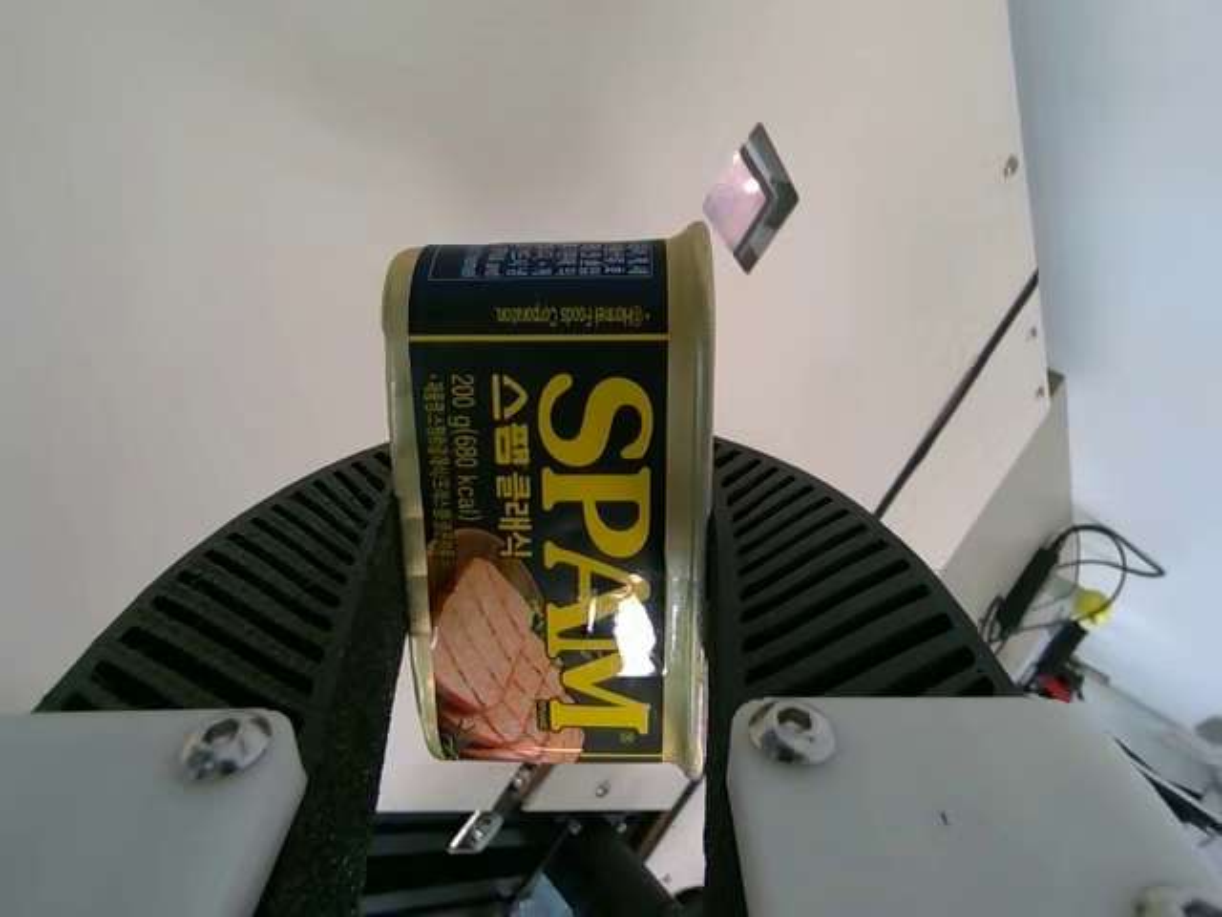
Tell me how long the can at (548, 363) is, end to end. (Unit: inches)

The length of the can at (548, 363) is about 3.3 in.

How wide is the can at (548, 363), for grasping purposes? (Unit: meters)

The can at (548, 363) is approximately 0.046 m in width.

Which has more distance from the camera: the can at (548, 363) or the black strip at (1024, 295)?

Comparing the can at (548, 363) and the black strip at (1024, 295), the more distant object is the black strip.

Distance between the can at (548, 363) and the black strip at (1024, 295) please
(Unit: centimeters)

The straight-line distance between the can at (548, 363) and the black strip at (1024, 295) is 70.4 cm.

